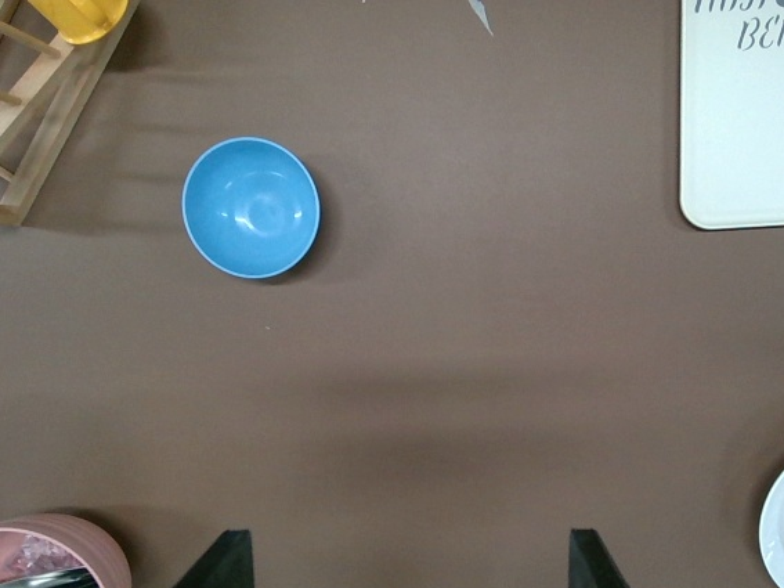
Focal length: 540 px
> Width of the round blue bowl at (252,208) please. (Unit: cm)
13.8 centimetres.
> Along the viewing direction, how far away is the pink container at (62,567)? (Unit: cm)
59.2 centimetres.
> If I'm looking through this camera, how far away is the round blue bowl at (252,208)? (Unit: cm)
56.2 centimetres.
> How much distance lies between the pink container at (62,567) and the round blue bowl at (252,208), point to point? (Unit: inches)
17.8 inches.
